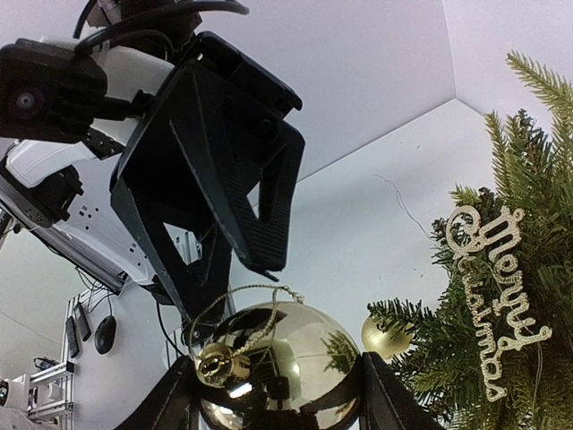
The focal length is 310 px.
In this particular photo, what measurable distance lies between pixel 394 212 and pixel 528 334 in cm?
48.3

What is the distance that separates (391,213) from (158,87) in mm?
515

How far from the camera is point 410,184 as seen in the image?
1.930 feet

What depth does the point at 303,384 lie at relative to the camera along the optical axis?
72 millimetres

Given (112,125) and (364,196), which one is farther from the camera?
(364,196)

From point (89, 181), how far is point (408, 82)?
0.75 m

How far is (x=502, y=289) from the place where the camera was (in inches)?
4.80

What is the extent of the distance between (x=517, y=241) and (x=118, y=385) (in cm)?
76.2

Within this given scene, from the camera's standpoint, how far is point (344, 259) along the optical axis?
0.55 meters

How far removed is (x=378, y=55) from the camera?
0.56 metres

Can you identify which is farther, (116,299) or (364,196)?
(116,299)

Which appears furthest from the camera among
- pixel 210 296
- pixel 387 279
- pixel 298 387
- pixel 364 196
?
pixel 364 196

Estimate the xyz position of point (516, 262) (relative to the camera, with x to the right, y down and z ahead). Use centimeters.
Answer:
(11.2, 2.3, 11.6)

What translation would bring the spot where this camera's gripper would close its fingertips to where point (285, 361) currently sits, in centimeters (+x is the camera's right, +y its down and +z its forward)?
(0.2, -1.4, -1.8)

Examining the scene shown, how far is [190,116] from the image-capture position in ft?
0.35

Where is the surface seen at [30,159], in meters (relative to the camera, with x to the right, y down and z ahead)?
(-0.298, -0.066, 0.281)

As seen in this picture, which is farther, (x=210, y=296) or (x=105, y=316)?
(x=105, y=316)

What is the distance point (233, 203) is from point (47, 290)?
1.63 meters

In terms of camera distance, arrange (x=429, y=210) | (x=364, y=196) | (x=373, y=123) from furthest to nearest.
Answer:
(x=373, y=123), (x=364, y=196), (x=429, y=210)

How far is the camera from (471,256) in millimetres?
152

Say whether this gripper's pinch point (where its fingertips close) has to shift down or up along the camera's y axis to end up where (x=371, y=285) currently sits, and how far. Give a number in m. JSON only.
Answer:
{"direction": "down", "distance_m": 0.066}

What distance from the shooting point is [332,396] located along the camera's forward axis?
2.86 inches

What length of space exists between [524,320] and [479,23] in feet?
2.06

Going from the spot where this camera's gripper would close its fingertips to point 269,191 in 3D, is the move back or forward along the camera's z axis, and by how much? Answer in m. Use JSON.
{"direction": "forward", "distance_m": 0.029}

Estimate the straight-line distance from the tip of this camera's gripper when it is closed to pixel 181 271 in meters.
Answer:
0.05

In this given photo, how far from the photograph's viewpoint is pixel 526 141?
13.6cm

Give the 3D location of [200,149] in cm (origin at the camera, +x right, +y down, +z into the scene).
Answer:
(-2.8, -2.3, 10.2)
